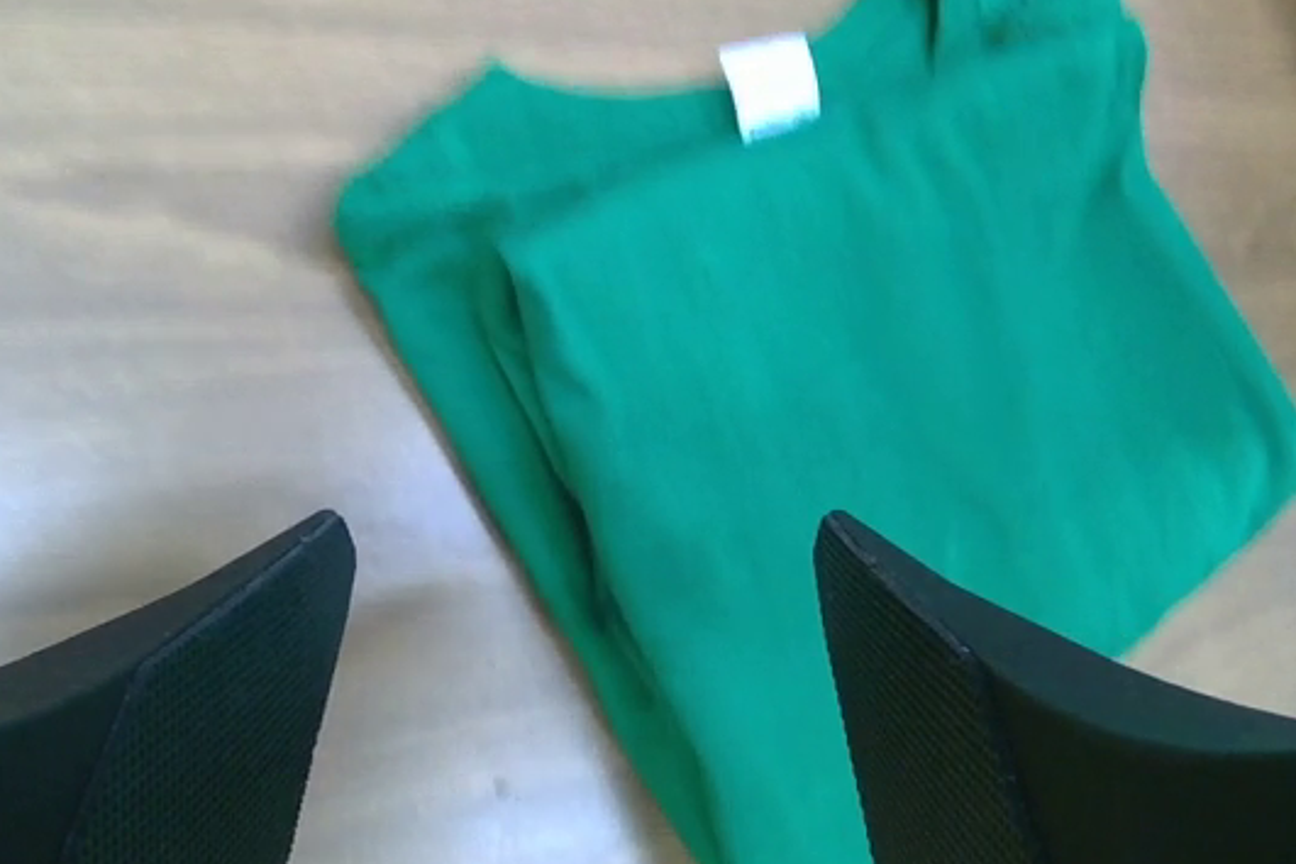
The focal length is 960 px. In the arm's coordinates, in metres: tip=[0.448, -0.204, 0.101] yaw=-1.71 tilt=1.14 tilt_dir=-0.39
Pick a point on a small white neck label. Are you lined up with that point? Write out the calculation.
Small white neck label: pixel (772, 79)
Going straight down, the gripper lands at: (432, 559)
Error right in the image ≈ 0.089 m
Error up in the image ≈ 0.136 m
Image right, in the arm's axes = (cos(yaw), sin(yaw)) = (cos(-1.71), sin(-1.71)) = (-0.139, -0.990)
Image up, in the arm's axes = (-sin(yaw), cos(yaw)) = (0.990, -0.139)
Move = error right × image right + error up × image up = 0.089 × (-0.139, -0.990) + 0.136 × (0.990, -0.139) = (0.122, -0.107) m
Goal = tip + move = (0.448, -0.204) + (0.122, -0.107) = (0.570, -0.311) m
Length of the move = √(0.122² + (-0.107)²) = 0.162 m
Lined up (within 0.02 m)? 0.162 ≥ 0.02, so no
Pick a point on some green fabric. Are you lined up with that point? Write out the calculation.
Green fabric: pixel (931, 311)
Going straight down, the gripper lands at: (432, 559)
Error right in the image ≈ 0.133 m
Error up in the image ≈ 0.070 m
Image right, in the arm's axes = (cos(yaw), sin(yaw)) = (cos(-1.71), sin(-1.71)) = (-0.139, -0.990)
Image up, in the arm's axes = (-sin(yaw), cos(yaw)) = (0.990, -0.139)
Move = error right × image right + error up × image up = 0.133 × (-0.139, -0.990) + 0.070 × (0.990, -0.139) = (0.051, -0.141) m
Goal = tip + move = (0.448, -0.204) + (0.051, -0.141) = (0.499, -0.345) m
Length of the move = √(0.051² + (-0.141)²) = 0.150 m
Lined up (within 0.02 m)? 0.150 ≥ 0.02, so no
